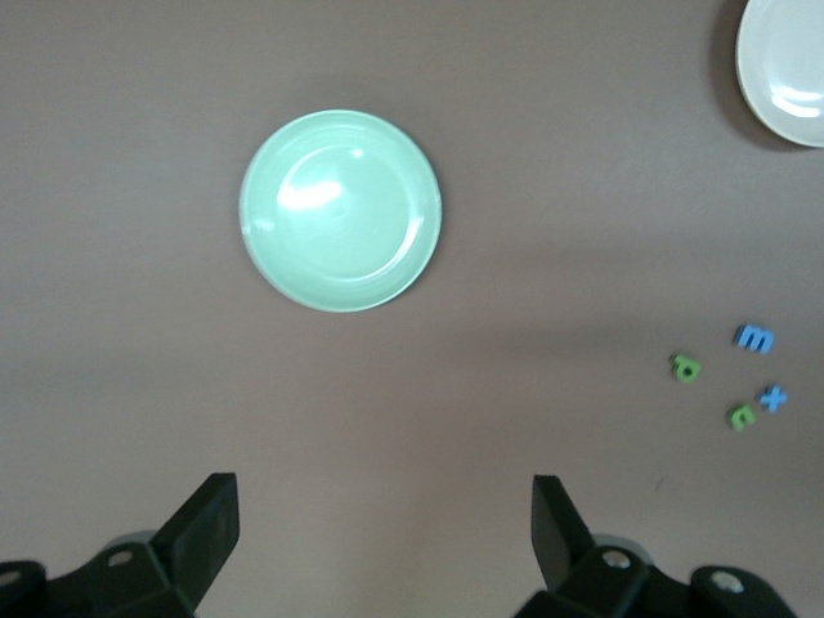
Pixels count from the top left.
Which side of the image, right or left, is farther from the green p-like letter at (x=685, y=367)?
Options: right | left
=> left
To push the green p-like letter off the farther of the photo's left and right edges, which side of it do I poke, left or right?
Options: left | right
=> right
